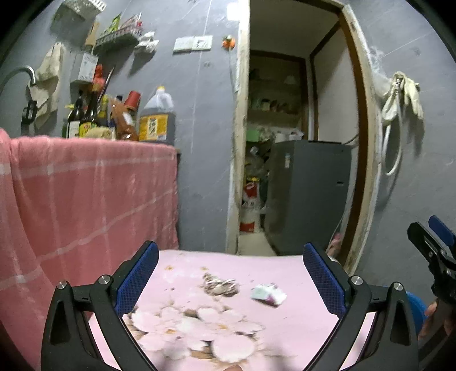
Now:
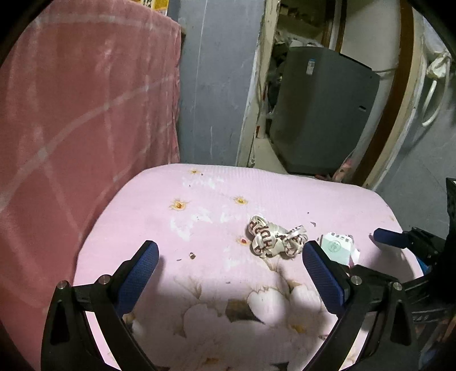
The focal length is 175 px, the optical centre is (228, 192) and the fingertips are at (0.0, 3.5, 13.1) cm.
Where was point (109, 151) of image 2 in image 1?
[132, 238]
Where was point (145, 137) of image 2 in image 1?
[153, 232]
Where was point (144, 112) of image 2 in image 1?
[153, 216]
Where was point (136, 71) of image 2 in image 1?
[148, 190]
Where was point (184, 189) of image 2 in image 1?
[173, 261]
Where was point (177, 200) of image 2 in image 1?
[168, 266]
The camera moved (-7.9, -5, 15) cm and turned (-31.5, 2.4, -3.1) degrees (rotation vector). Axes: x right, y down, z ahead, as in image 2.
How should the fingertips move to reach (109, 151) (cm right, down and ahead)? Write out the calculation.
Same point in image 1: (132, 238)
Lens distortion: too large to triangulate
Estimated depth ≈ 17.8 cm
Right of the camera ≈ -14.9 cm
Down from the camera ≈ -5.1 cm
Offset = (right, down, depth) − fingertips = (-14.9, -5.1, 17.8) − (0.0, 3.5, 13.1) = (-14.9, -8.6, 4.7) cm
If I closed now, would that point be between the fingertips? no
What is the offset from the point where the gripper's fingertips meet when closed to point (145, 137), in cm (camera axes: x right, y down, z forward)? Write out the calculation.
Same point in image 1: (153, 232)
Lens distortion: too large to triangulate
Estimated depth ≈ 27.2 cm
Right of the camera ≈ -14.7 cm
Down from the camera ≈ -9.6 cm
Offset = (right, down, depth) − fingertips = (-14.7, -9.6, 27.2) − (0.0, 3.5, 13.1) = (-14.7, -13.1, 14.1) cm
If I closed now, would that point be between the fingertips? no
